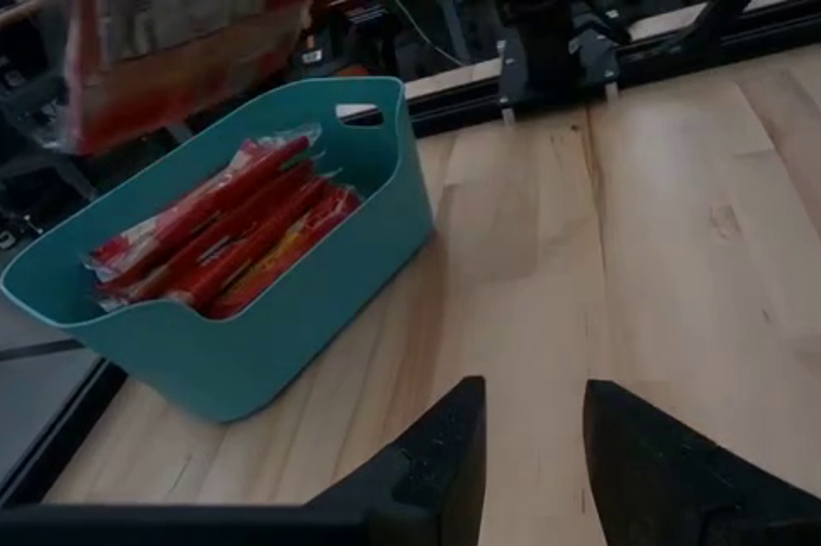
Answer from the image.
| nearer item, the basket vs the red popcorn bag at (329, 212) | the basket |
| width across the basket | 9 in |
